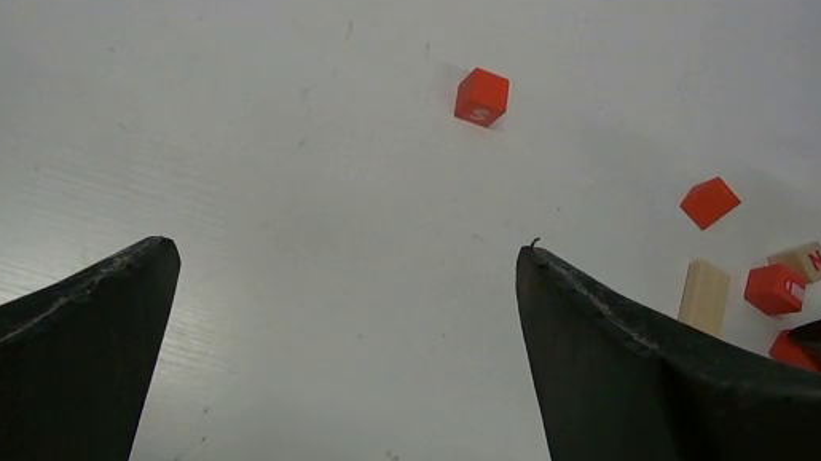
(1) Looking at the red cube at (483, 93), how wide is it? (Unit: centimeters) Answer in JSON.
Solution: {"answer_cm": 4}
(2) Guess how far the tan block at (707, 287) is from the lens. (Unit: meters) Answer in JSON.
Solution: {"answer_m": 0.49}
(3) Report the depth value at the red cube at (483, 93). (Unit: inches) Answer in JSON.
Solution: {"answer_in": 18}
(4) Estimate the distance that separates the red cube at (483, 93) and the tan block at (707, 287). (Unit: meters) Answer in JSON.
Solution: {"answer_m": 0.24}
